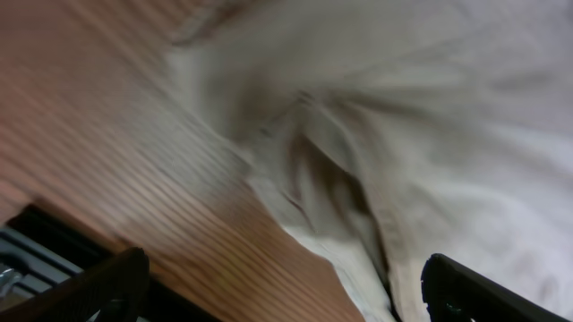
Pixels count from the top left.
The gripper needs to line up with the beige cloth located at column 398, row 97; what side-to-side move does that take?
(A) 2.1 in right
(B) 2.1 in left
A
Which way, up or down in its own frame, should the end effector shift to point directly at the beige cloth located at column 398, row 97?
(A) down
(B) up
B
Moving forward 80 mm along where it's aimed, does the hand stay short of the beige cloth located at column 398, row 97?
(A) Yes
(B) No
B
